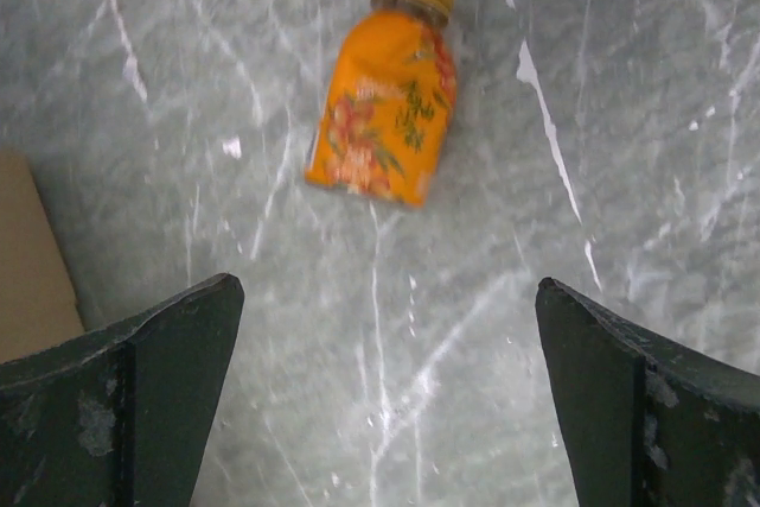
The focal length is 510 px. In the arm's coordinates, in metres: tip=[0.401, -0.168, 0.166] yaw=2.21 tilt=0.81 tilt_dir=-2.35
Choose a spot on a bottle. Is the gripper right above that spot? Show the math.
Bottle: at (393, 90)
Spot straight below the gripper: (437, 233)
Offset right in the picture ≈ -0.016 m
Offset up in the picture ≈ 0.071 m
Picture right, in the arm's axes = (cos(yaw), sin(yaw)) = (cos(2.21), sin(2.21)) = (-0.597, 0.803)
Picture up, in the arm's axes = (-sin(yaw), cos(yaw)) = (-0.803, -0.597)
Move = offset right * picture right + offset up * picture up = -0.016 * (-0.597, 0.803) + 0.071 * (-0.803, -0.597) = (-0.047, -0.055) m
Goal = tip + move = (0.401, -0.168) + (-0.047, -0.055) = (0.354, -0.223) m
Distance to move = sqrt((-0.047)^2 + (-0.055)^2) = 0.072 m
Lined up (within 0.02 m)? 0.072 >= 0.02, so no
